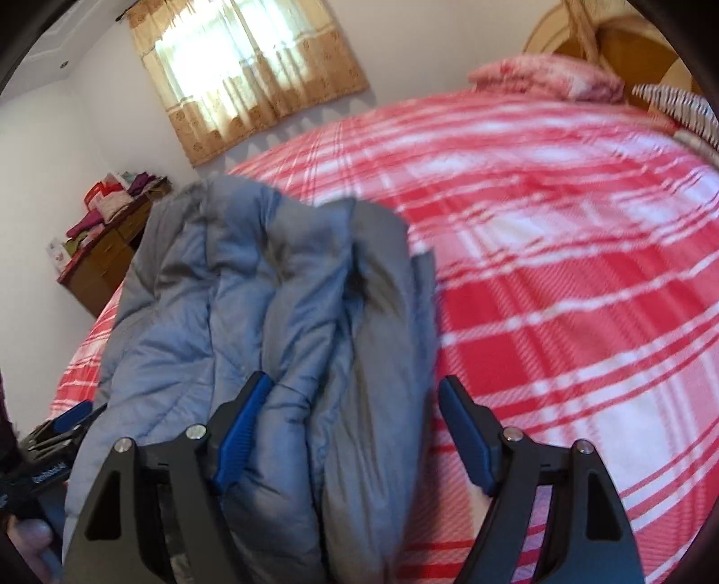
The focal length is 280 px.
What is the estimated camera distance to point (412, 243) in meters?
0.227

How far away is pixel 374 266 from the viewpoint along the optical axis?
0.445 feet

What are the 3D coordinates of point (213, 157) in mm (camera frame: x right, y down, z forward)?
(-1112, -1218, 1801)

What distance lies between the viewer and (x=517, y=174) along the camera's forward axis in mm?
244

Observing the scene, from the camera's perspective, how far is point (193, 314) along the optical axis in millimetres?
144

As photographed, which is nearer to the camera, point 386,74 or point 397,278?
point 397,278

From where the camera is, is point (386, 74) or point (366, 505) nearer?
point (366, 505)

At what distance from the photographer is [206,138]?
1683 millimetres

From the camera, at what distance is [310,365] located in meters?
0.114

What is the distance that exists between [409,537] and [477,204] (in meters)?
0.264

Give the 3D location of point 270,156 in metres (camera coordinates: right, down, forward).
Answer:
(-0.311, -0.591, 0.935)

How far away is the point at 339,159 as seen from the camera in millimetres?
505

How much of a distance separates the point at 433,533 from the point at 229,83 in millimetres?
2376

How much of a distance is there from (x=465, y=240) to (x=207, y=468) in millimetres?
221

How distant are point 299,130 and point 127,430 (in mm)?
2238

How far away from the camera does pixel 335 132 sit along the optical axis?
810mm

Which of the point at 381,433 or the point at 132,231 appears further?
the point at 132,231

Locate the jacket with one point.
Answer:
[270,292]
